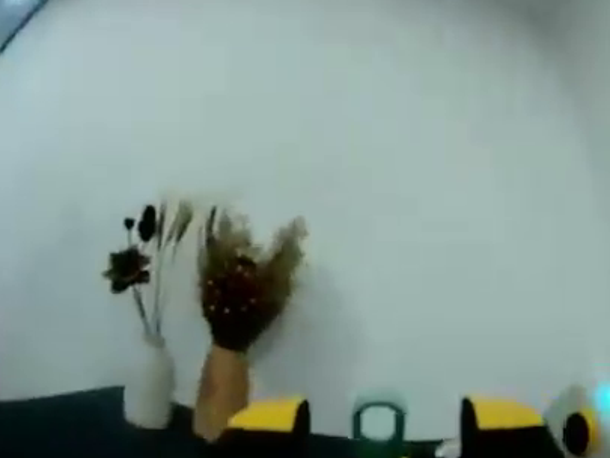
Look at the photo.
Camera distance of the surface at (143, 238)? (in m) Roughly is fine. Return JSON.
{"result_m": 0.41}
How long would a straight line from the surface at (267, 354) to the surface at (467, 240) be? (in m) Roughly is fine. Return JSON.
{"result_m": 0.48}
Could you estimate how far the surface at (545, 174) is from the camera? (in m) Roughly is fine. Return JSON.
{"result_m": 0.69}
What depth does the camera see the surface at (267, 354) at? (in m) Roughly is fine. Return JSON.
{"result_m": 0.55}
